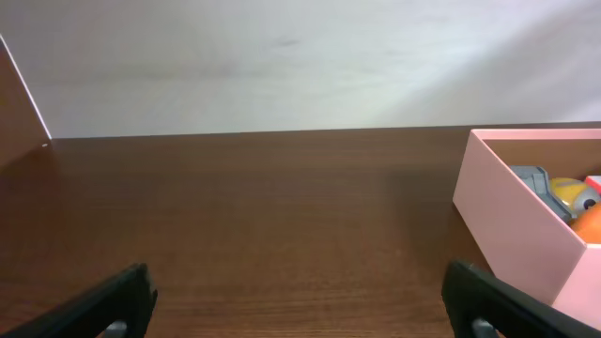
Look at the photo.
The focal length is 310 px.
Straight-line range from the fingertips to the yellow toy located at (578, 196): fourteen inches.
